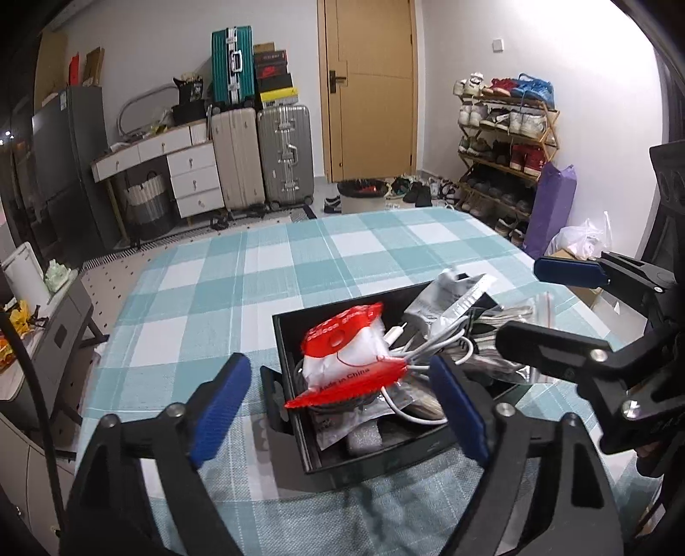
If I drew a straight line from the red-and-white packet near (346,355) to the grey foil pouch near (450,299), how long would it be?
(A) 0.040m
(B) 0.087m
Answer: (B) 0.087m
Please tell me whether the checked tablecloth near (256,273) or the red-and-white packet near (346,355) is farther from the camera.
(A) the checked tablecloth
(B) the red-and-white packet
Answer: (A) the checked tablecloth
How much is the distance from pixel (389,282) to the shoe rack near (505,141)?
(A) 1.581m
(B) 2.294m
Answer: (A) 1.581m
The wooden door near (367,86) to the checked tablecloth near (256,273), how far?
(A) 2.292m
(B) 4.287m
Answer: (A) 2.292m
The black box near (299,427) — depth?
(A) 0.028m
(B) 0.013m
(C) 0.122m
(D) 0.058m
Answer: (C) 0.122m
